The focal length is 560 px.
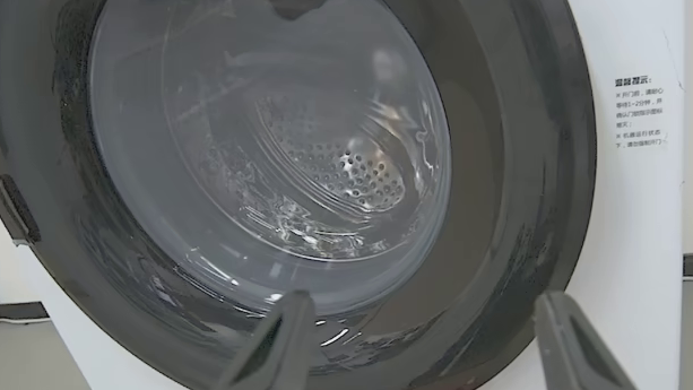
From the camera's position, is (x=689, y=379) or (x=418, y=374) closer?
(x=418, y=374)

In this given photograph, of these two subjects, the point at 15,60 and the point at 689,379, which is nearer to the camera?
the point at 15,60

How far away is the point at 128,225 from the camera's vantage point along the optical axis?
0.498 meters

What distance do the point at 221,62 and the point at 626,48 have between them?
0.929 feet

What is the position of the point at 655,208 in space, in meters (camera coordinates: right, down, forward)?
(0.195, 0.009, 0.328)

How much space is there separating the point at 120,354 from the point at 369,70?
0.377m

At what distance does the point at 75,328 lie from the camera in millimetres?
565

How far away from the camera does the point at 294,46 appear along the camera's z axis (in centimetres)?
40.2

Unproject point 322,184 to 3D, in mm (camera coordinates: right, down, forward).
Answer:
(-17, -7, 448)

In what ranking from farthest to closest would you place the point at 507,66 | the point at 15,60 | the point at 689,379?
the point at 689,379 > the point at 15,60 > the point at 507,66

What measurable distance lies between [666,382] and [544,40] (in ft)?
0.886

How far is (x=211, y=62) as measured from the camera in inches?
17.02

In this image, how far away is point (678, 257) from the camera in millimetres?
339

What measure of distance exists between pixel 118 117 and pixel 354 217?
20.3cm

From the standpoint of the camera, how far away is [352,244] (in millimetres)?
443

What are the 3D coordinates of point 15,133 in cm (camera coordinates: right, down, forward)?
(-25.2, -4.6, 45.7)

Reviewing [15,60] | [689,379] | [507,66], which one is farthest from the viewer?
[689,379]

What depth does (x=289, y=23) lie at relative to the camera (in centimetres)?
39.3

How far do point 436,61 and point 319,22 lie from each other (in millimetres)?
99

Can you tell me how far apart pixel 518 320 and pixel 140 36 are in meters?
0.335

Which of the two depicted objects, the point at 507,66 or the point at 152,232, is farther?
the point at 152,232

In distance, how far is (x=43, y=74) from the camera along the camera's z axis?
0.437 meters

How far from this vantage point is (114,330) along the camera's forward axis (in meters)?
0.520
